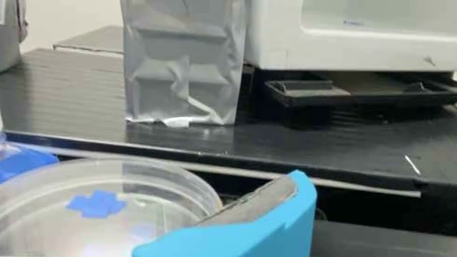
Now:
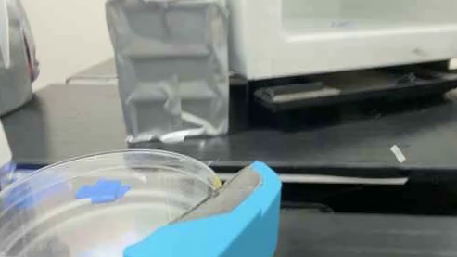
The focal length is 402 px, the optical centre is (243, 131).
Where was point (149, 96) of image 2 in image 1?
[156, 74]
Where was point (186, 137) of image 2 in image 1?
[191, 123]
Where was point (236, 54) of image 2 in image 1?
[251, 41]
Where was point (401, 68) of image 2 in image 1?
[408, 75]
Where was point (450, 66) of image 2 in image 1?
[454, 79]
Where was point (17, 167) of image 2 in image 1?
[7, 138]
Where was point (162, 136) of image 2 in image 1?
[165, 119]
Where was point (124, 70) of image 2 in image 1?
[132, 44]
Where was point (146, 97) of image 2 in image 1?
[153, 76]
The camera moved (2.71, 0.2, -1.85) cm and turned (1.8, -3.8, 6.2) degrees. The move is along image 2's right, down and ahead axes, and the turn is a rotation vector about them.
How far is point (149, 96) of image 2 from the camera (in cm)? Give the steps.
In image 1: (156, 74)
Lens distortion: small
Without the rotation = (156, 74) rotated by (-1.8, 3.8, -6.2) degrees = (179, 96)
Disparity in x = 179 - 149 = 30 px
Pixels from centre = 179 - 243 = -64 px
Depth = (focal length · move right - pixels from centre · move ahead) / disparity = (402 · 2.71 - (-64) · (-1.85)) / 30 = (1089.42 - 118.4) / 30 = 971.02 / 30 = 32.4 cm
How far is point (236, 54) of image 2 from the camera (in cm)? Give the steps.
In image 1: (251, 41)
Lens distortion: small
Without the rotation = (251, 41) rotated by (-1.8, 3.8, -6.2) degrees = (268, 52)
Disparity in x = 268 - 236 = 32 px
Pixels from centre = 268 - 243 = 25 px
Depth = (focal length · move right - pixels from centre · move ahead) / disparity = (402 · 2.71 - 25 · (-1.85)) / 32 = (1089.42 - (-46.25)) / 32 = 1135.67 / 32 = 35.5 cm
